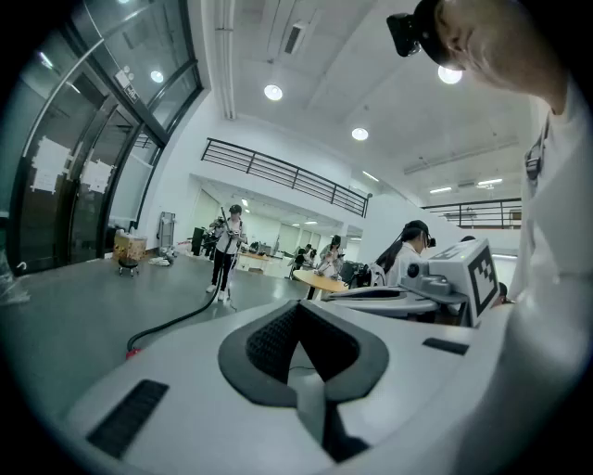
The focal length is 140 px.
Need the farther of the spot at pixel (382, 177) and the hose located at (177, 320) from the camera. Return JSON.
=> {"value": "spot at pixel (382, 177)"}
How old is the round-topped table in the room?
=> The photo doesn't show how old the table is, so I can't tell.
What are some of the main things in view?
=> People, glass doors, railings, ceiling lights, a cardboard box, a black cable
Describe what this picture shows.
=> A fisheye view of a bright, high-ceilinged indoor workspace, with several people around the room and a gripper's pale body and dark jaws in the foreground.
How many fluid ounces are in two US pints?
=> 32 fluid ounces
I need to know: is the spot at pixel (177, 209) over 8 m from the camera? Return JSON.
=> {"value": false}
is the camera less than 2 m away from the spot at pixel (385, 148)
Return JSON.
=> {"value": false}
